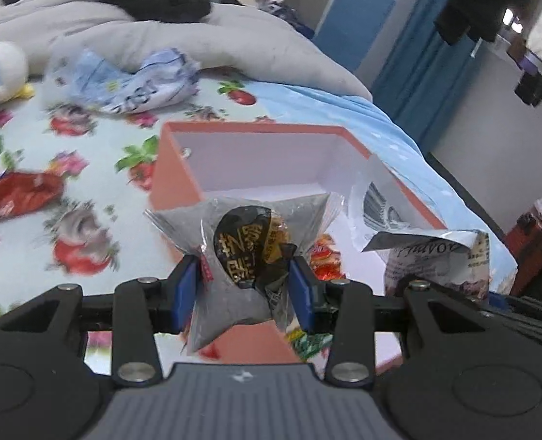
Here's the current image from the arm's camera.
Question: The silver printed snack bag at (428, 258) — depth?
(1) 7.3 inches (2) 4.6 inches
Answer: 1

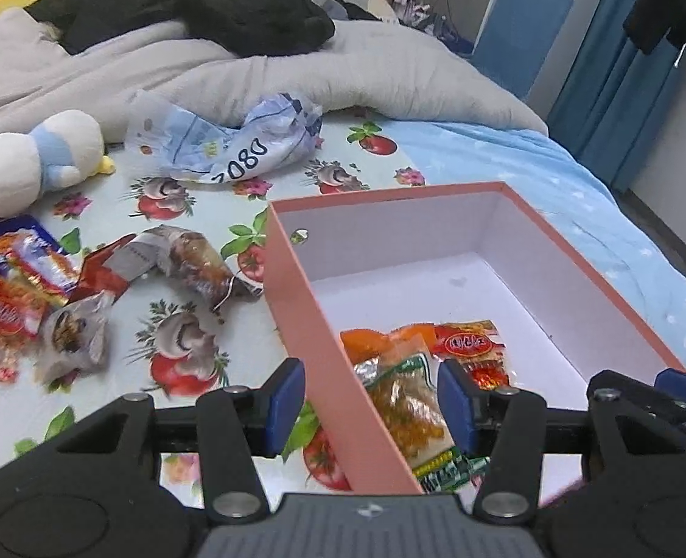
Question: The pink box at (405, 240) — depth?
(1) 176.9 inches (2) 21.3 inches (3) 43.1 inches (4) 87.3 inches
Answer: 2

